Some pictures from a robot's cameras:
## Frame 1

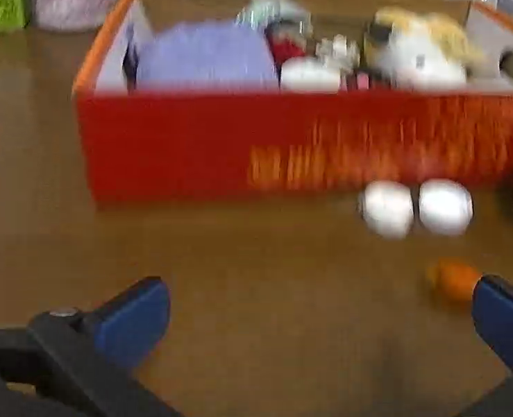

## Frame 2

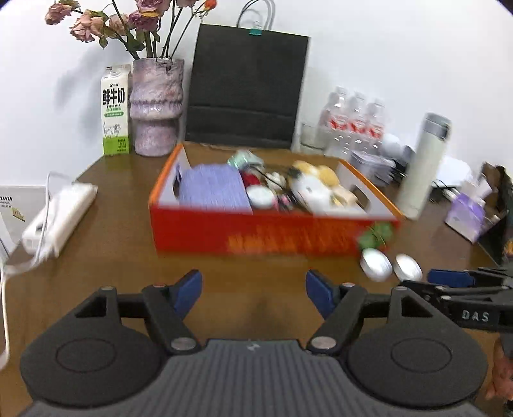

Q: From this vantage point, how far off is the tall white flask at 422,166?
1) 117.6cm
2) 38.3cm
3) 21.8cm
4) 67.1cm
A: 2) 38.3cm
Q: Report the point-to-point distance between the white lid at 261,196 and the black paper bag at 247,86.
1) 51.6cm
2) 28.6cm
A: 2) 28.6cm
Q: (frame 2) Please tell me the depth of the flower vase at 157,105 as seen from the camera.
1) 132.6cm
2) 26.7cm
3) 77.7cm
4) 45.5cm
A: 4) 45.5cm
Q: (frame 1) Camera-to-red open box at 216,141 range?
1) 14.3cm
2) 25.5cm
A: 2) 25.5cm
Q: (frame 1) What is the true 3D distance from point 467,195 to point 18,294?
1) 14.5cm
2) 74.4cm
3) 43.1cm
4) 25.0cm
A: 4) 25.0cm
